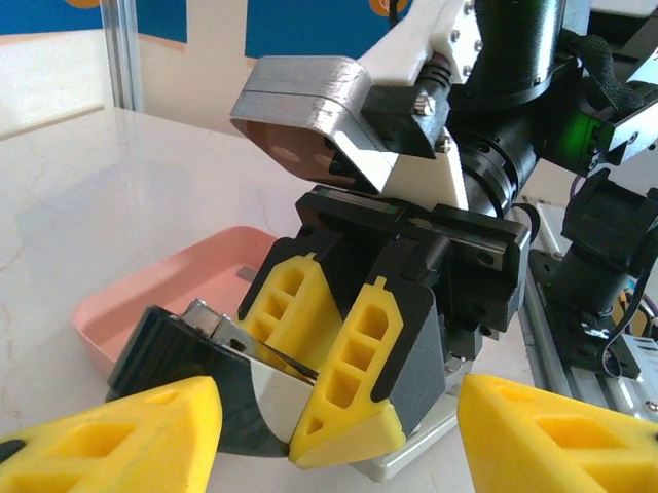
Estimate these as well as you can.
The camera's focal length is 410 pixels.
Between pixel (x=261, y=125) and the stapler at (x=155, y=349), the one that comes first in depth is the stapler at (x=155, y=349).
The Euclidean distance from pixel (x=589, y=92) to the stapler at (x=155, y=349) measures 22 cm.
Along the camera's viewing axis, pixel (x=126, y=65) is 75 cm out.
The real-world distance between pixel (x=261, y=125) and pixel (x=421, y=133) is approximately 4 cm.
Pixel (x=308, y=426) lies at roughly 13 cm from the camera.
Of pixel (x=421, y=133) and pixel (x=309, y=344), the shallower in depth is pixel (x=421, y=133).
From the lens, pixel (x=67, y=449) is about 7 cm away.
